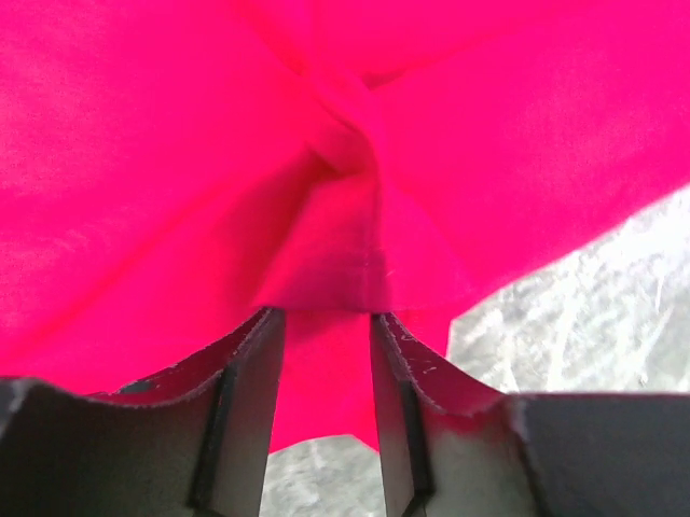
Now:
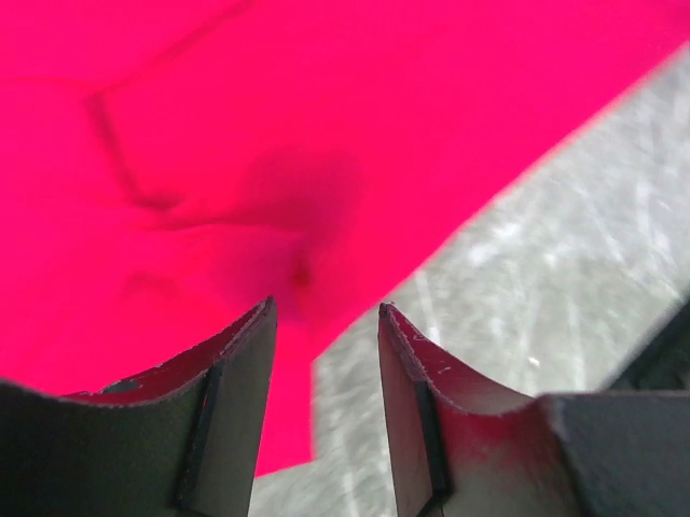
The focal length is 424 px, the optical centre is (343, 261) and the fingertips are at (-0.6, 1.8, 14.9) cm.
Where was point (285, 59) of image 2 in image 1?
out of view
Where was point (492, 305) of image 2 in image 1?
[628, 307]
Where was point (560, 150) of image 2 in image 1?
out of view
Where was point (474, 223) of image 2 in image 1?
[648, 211]
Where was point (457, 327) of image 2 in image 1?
[588, 322]
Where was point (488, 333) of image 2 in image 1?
[614, 336]
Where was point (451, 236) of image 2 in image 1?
[622, 220]
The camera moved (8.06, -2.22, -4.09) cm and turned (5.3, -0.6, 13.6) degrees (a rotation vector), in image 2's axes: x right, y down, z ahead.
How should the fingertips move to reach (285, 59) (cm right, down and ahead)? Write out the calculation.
Same point in image 1: out of view, so can't triangulate
Depth: about 22.3 cm
Right of the camera = (x - centre x) * depth / focal length = (285 - 343) * 22.3 / 424 = -3.1 cm
Down from the camera = (y - centre y) * depth / focal length = (59 - 261) * 22.3 / 424 = -10.6 cm
From the fingertips = (right, down, depth) - fingertips = (-3.1, -10.6, 22.3) - (-0.6, 1.8, 14.9) = (-2.5, -12.4, 7.4) cm
Between the fingers? no
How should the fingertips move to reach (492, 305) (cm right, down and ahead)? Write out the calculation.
Same point in image 1: (628, 307)
Lens distortion: small
With the camera's turn undone = (628, 307) rotated by (-5.3, 0.6, -13.6) degrees = (644, 277)
Shift in x = 644 - 492 = 152 px
Pixels from centre = 644 - 343 = 301 px
Depth = (focal length * move right - pixels from centre * move ahead) / shift = (424 * 8.06 - 301 * (-4.09)) / 152 = (3417.44 - (-1231.09)) / 152 = 4648.53 / 152 = 30.6 cm
Right of the camera = (x - centre x) * depth / focal length = (492 - 343) * 30.6 / 424 = 10.8 cm
Down from the camera = (y - centre y) * depth / focal length = (305 - 261) * 30.6 / 424 = 3.2 cm
From the fingertips = (right, down, depth) - fingertips = (10.8, 3.2, 30.6) - (-0.6, 1.8, 14.9) = (11.4, 1.4, 15.7) cm
Between the fingers? no
